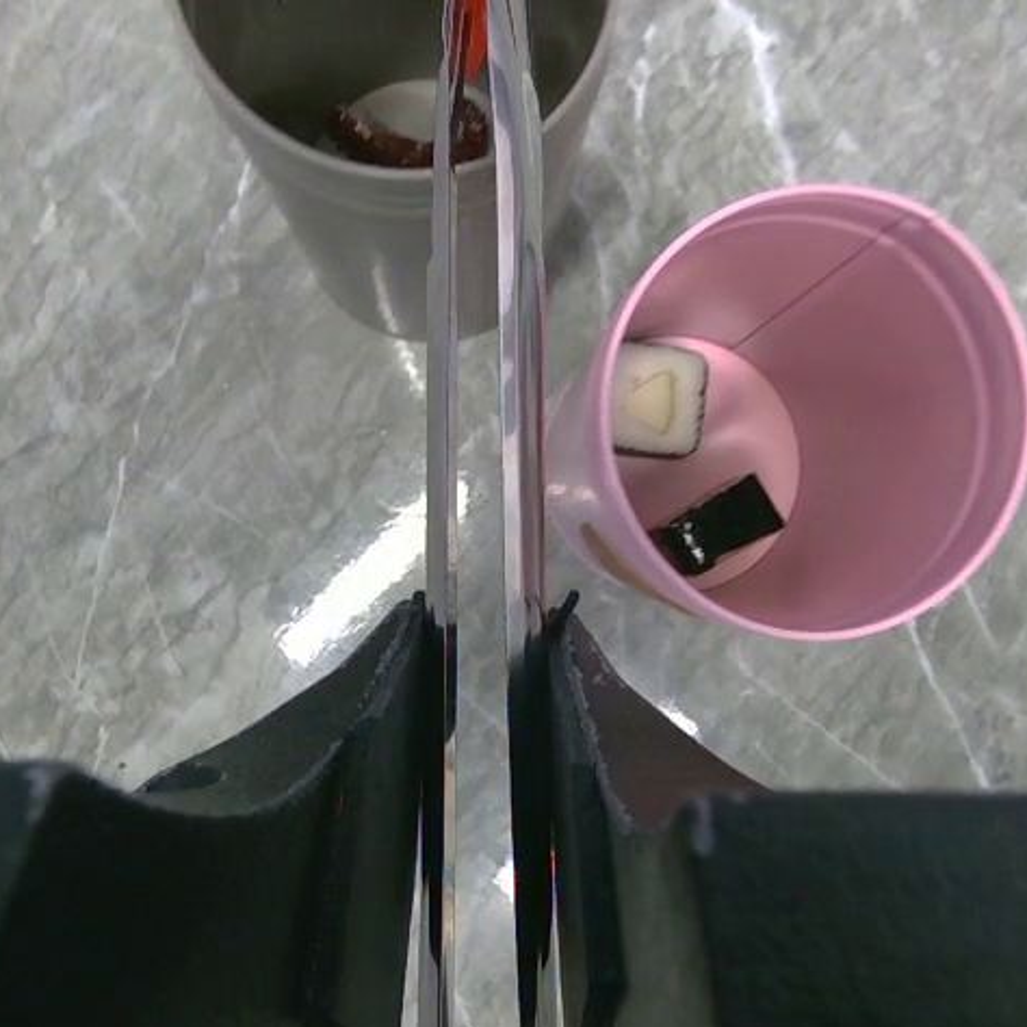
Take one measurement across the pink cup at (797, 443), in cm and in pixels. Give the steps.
True size: about 10.8 cm
Edge pixels: (694, 611), (938, 217)
Size in pixels = sqrt((938 - 694)^2 + (611 - 217)^2) = 463 px
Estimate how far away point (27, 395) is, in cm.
33.4
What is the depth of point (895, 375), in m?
0.25
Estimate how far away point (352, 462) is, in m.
0.34
